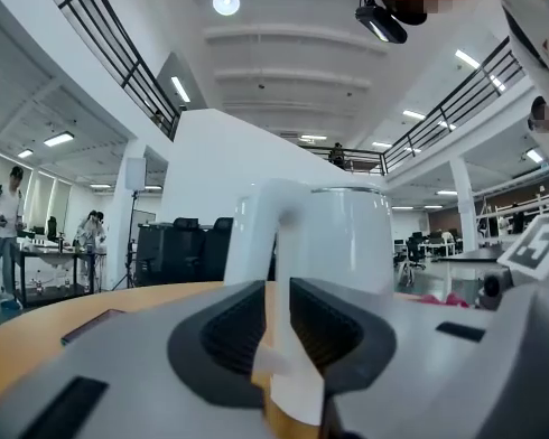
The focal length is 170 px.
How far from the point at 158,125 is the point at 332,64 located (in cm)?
558.1

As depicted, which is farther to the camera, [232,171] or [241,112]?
[241,112]

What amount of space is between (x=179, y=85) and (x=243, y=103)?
2747mm

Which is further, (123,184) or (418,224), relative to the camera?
(418,224)

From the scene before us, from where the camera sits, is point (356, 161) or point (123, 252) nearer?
point (123, 252)

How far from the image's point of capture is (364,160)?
528.9 centimetres

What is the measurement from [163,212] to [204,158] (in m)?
1.396

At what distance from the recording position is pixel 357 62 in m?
3.826

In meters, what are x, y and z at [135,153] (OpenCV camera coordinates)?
(-2.317, -1.015, 2.202)

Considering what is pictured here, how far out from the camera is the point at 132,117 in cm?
191.0

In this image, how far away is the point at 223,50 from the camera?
12.006 feet

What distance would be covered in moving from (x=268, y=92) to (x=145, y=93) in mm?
4758

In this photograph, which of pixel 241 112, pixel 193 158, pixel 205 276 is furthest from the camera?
pixel 241 112

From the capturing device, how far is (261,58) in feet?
13.197

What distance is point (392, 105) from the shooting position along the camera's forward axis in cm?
435.2

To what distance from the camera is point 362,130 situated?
21.107ft

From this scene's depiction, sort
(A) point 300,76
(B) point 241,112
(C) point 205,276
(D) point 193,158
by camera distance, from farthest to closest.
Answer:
1. (B) point 241,112
2. (A) point 300,76
3. (D) point 193,158
4. (C) point 205,276

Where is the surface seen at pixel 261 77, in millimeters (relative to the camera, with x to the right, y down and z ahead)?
(-480, -4976, 4748)

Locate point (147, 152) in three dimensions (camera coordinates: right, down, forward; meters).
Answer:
(-2.474, -1.222, 2.667)

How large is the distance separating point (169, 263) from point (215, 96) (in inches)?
236.29

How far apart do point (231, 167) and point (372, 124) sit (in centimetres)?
620.9

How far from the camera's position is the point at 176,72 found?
3.414 metres

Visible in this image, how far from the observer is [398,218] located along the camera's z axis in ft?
22.562
